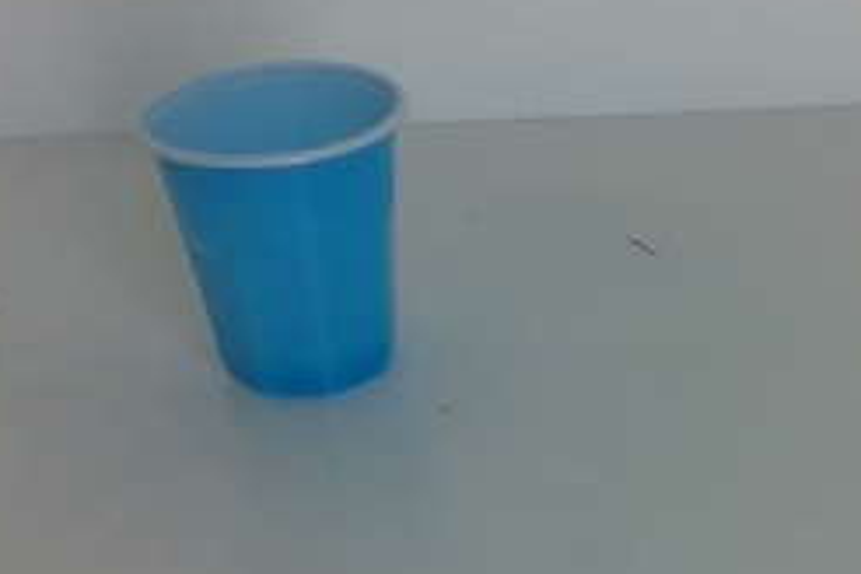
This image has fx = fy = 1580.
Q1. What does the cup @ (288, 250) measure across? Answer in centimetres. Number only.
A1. 5.6

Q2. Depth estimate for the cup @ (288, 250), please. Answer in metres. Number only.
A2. 0.429

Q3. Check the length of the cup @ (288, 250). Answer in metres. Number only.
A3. 0.094

